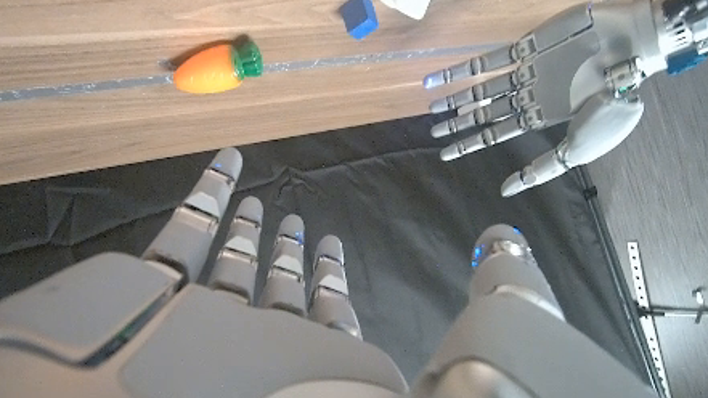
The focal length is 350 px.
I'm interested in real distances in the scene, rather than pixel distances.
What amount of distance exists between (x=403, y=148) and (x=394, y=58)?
0.260 meters

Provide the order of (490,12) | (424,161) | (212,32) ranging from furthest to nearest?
1. (424,161)
2. (490,12)
3. (212,32)

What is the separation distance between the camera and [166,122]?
466 millimetres

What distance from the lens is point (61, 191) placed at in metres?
0.487

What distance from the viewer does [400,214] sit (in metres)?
0.761

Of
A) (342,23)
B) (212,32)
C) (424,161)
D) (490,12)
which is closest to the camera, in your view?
(212,32)

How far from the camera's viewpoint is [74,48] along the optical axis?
28.9 cm

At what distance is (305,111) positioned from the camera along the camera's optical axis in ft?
1.972

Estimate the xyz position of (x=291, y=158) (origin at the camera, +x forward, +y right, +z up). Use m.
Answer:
(0.677, -0.124, 0.071)

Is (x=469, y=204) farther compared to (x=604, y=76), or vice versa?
(x=469, y=204)

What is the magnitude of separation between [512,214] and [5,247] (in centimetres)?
98.9

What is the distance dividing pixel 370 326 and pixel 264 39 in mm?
499

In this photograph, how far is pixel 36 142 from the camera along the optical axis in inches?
15.51

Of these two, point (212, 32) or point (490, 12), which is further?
point (490, 12)

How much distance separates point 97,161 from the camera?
0.493 metres

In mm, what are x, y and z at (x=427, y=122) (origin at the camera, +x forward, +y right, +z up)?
(853, 157, 155)

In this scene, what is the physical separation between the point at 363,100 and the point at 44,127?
0.477m

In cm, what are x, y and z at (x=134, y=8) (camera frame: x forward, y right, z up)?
(27.8, -18.2, 14.5)

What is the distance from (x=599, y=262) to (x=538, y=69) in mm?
821

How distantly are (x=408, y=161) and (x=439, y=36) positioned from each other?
0.916ft

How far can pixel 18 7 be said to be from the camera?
0.232m

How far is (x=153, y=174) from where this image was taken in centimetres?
55.7

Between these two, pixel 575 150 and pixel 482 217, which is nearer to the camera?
pixel 575 150
